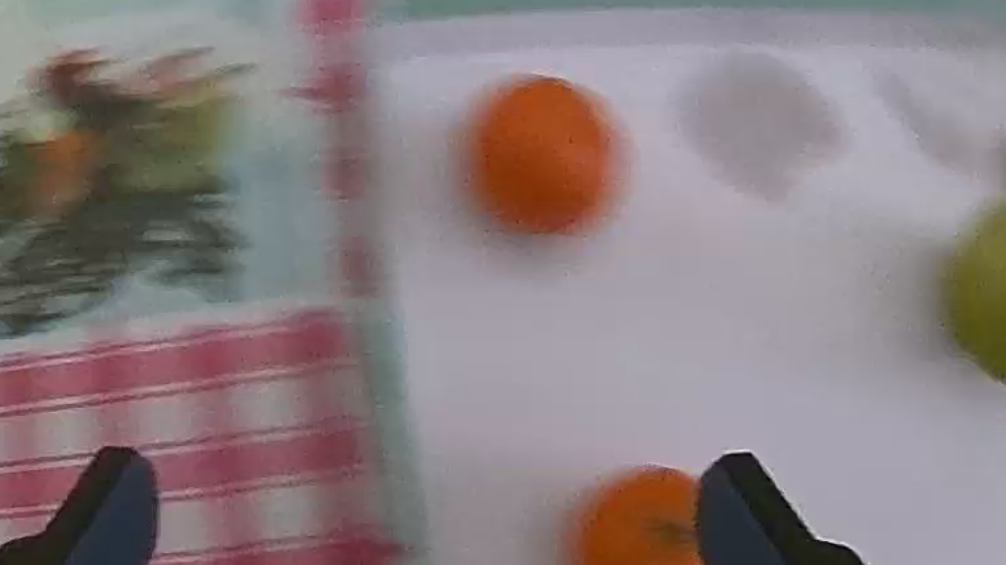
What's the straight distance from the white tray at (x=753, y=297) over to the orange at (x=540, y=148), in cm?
7
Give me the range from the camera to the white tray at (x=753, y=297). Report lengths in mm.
202
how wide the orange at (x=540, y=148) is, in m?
0.03
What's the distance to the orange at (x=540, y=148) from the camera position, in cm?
18
